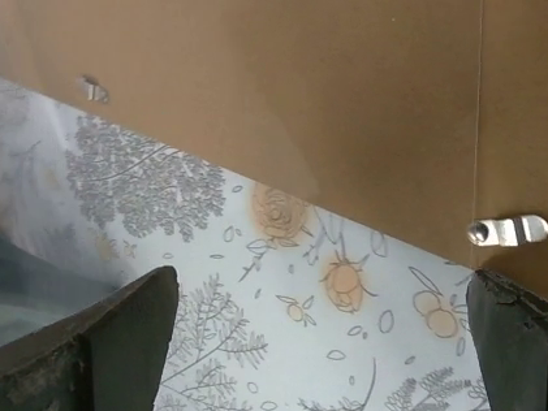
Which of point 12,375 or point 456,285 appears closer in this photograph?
point 12,375

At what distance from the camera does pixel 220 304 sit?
0.24 meters

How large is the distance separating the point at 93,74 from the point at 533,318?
9.11 inches

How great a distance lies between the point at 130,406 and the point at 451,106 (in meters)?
0.11

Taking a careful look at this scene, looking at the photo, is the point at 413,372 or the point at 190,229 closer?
the point at 413,372

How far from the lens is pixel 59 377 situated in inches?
3.45

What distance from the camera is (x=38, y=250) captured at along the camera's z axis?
359mm

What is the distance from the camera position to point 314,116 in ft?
0.57

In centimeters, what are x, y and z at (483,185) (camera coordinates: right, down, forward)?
(5.9, -0.6, 13.9)

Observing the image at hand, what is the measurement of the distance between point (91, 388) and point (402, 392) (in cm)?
11.7

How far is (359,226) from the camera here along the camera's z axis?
173mm

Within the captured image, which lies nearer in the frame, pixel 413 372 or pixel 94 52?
pixel 413 372

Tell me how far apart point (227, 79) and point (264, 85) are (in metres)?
0.02

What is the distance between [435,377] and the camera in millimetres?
166

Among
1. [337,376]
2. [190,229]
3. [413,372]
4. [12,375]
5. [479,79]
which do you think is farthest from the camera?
[190,229]

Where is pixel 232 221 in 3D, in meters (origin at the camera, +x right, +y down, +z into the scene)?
(-0.017, 0.007, 0.217)

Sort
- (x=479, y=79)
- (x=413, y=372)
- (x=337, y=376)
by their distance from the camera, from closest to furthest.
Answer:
(x=479, y=79)
(x=413, y=372)
(x=337, y=376)

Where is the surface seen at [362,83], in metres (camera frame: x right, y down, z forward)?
(0.028, -0.038, 0.159)

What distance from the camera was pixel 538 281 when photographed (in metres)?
0.13

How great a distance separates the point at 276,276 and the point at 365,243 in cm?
4.8

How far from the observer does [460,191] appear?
14.5cm

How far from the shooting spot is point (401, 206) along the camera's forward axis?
15.9 cm

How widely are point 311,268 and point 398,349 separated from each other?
0.04m
